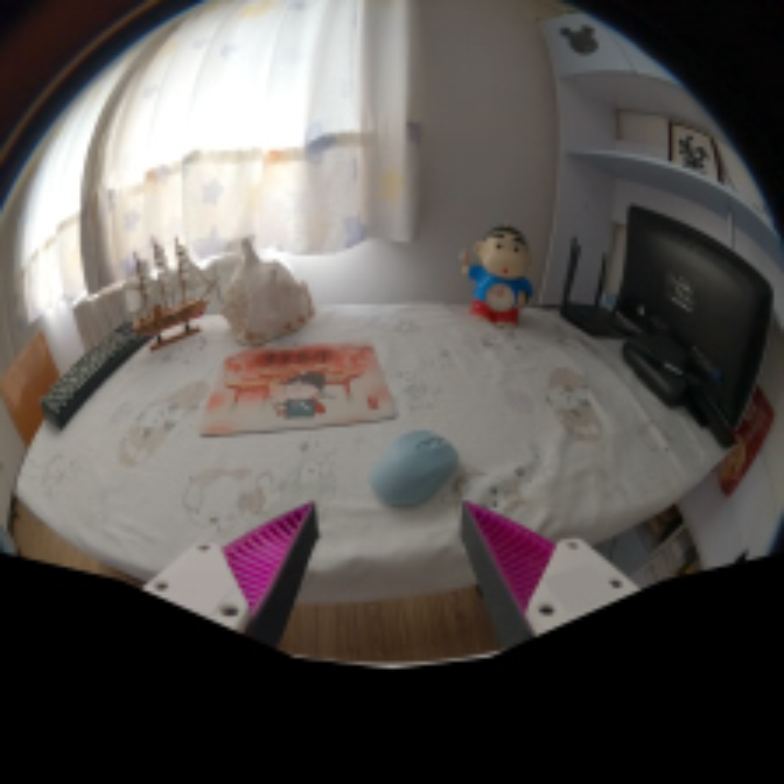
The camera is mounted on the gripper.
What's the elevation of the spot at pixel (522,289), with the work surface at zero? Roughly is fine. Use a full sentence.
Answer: The spot at pixel (522,289) is 9 cm above the work surface.
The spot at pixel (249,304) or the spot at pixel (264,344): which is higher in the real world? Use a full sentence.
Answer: The one that's higher is the spot at pixel (249,304).
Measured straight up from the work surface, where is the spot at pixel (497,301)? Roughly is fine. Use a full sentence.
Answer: Relative to the work surface, the height of the spot at pixel (497,301) is 5 cm.
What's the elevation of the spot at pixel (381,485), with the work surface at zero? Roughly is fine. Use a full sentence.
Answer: Measured up from the work surface, the spot at pixel (381,485) is at 2 cm.
